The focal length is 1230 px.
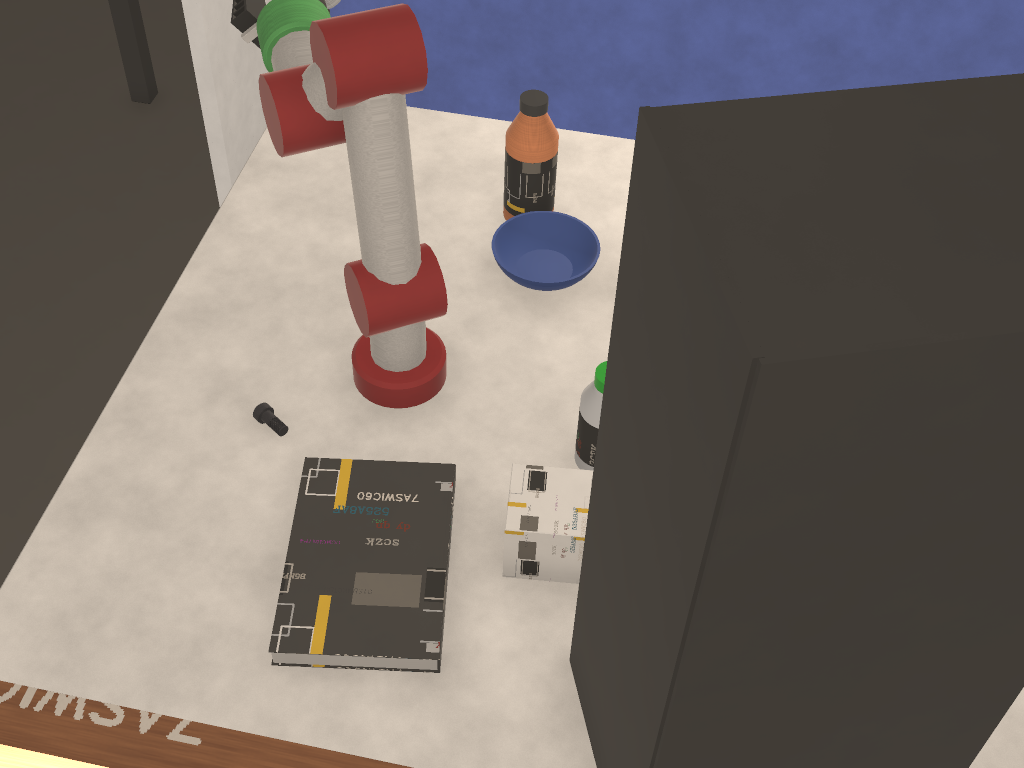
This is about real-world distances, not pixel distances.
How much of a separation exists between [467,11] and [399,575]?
0.90 metres

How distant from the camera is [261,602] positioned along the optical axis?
103.7 centimetres

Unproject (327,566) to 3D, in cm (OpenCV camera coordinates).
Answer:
(-15.5, 15.4, 103.8)

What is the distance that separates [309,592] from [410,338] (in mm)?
259

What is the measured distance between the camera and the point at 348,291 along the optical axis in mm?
1142

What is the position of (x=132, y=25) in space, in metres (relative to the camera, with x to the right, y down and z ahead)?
(-0.856, -0.809, 2.778)

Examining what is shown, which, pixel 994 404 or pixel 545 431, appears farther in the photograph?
pixel 545 431

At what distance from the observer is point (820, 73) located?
1.60 meters

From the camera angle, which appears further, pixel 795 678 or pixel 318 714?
pixel 318 714

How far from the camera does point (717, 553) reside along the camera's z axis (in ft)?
1.95

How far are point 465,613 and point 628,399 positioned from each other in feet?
1.29

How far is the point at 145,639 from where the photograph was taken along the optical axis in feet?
3.31

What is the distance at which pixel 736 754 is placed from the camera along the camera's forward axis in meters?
0.77

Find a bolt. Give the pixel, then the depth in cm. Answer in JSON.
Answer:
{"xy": [269, 418], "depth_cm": 115.5}

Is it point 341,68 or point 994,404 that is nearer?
point 994,404

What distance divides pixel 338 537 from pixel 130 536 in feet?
0.61

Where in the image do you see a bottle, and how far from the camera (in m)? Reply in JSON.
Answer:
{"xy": [530, 158], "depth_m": 1.300}

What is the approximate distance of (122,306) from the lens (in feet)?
8.11

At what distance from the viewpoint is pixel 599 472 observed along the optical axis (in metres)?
0.81
